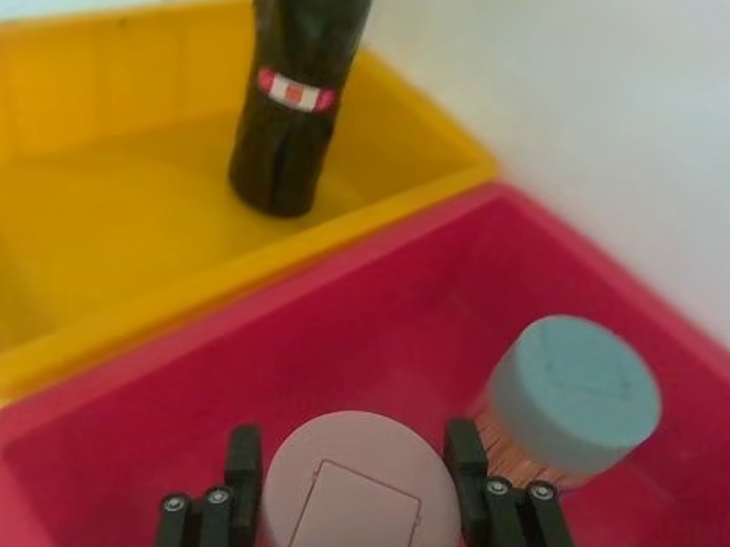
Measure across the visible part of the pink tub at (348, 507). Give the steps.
True size: about 4.8 cm
Opposite edges: (262, 492), (455, 492)
Apparent size = 455 - 262 = 193 px
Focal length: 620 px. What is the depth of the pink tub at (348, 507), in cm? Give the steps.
Depth = focal length * true size / apparent size = 620 * 4.8 / 193 = 15.4 cm
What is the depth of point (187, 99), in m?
0.338
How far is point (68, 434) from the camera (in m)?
0.165
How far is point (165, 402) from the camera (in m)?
0.189
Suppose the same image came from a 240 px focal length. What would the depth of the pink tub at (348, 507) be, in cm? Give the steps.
Depth = focal length * true size / apparent size = 240 * 4.8 / 193 = 6.0 cm
